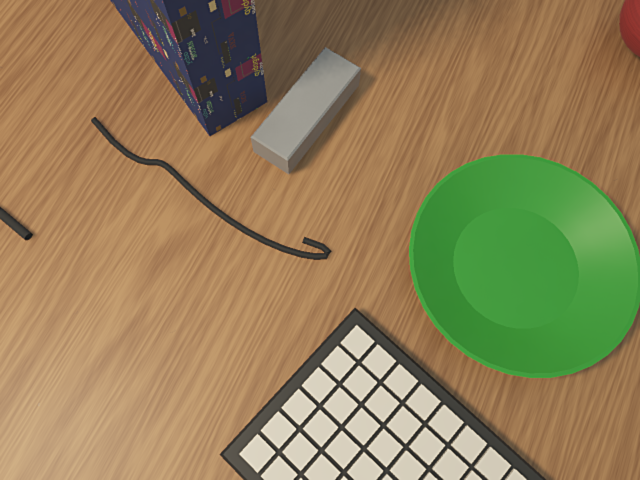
| the block located at (306, 110) observed depth (inches) | 17 |
| the plate located at (525, 266) distance to camera (inches) | 16 |
| the spot at (548, 265) depth estimate (inches) | 16 |
| closest to lens, the spot at (545, 224) or the spot at (497, 440) | spot at (497, 440) |
